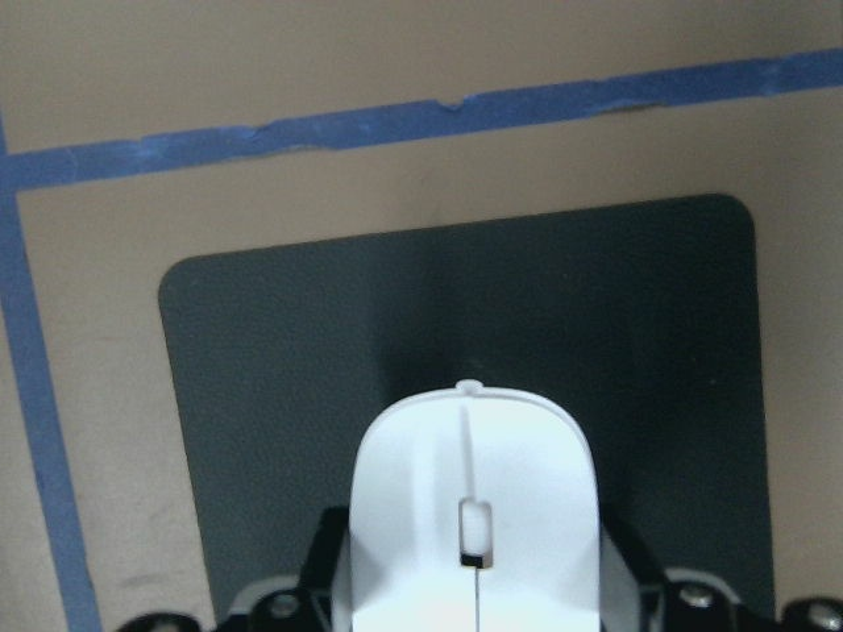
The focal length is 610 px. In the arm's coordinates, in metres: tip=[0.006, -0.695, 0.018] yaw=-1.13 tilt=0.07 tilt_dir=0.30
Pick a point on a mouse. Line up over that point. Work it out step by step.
Mouse: at (469, 514)
Spot straight below the gripper: (469, 536)
Offset right in the image ≈ -0.002 m
Offset up in the image ≈ 0.015 m
Image right, in the arm's axes = (cos(yaw), sin(yaw)) = (cos(-1.13), sin(-1.13)) = (0.427, -0.904)
Image up, in the arm's axes = (-sin(yaw), cos(yaw)) = (0.904, 0.427)
Move = offset right · image right + offset up · image up = -0.002 · (0.427, -0.904) + 0.015 · (0.904, 0.427) = (0.013, 0.008) m
Target = tip + move = (0.006, -0.695) + (0.013, 0.008) = (0.019, -0.687) m
Length of the move = √(0.013² + 0.008²) = 0.015 m
Lined up already (within 0.02 m)? 0.015 < 0.02, so yes
